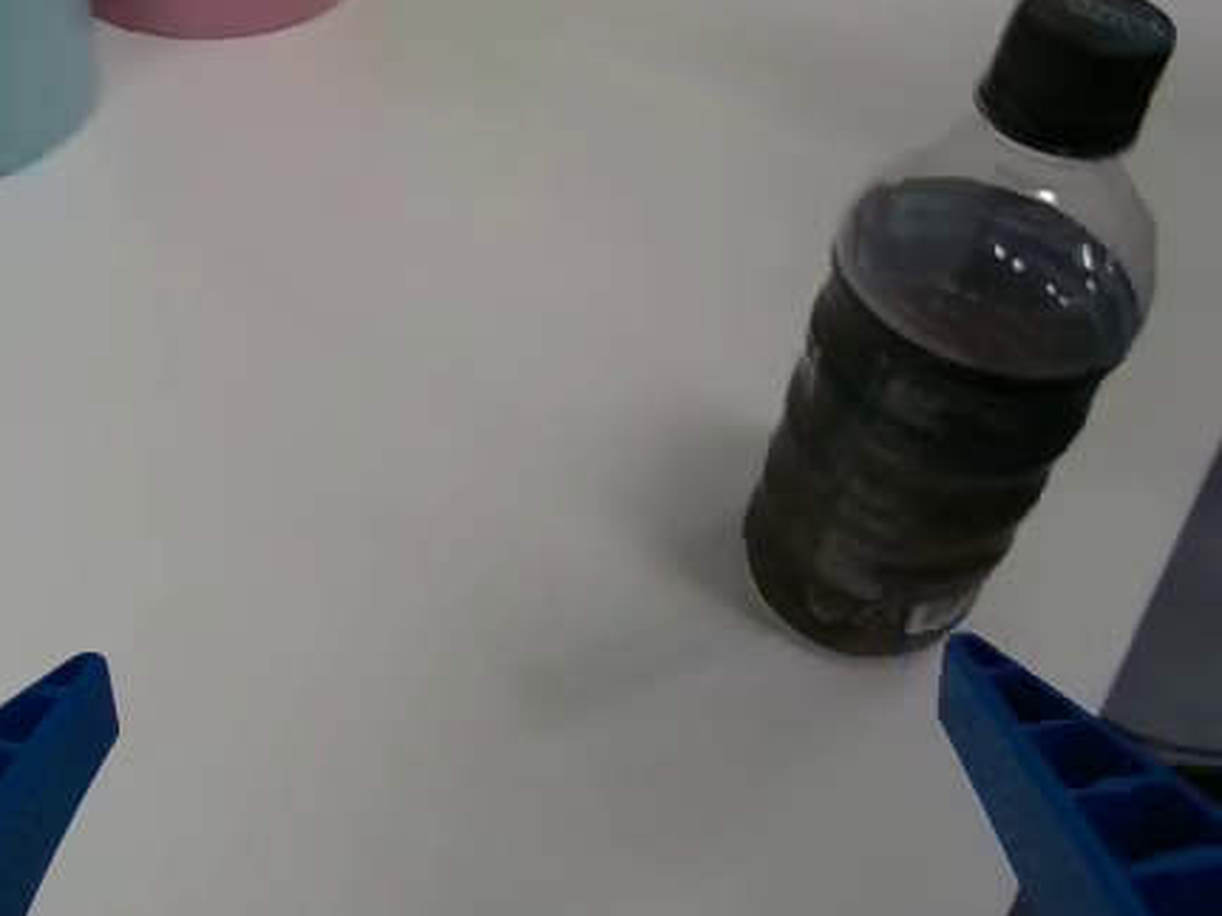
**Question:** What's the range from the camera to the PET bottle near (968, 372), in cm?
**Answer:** Roughly 24 centimetres.

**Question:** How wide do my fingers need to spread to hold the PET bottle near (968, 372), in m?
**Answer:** Probably around 0.07 metres.

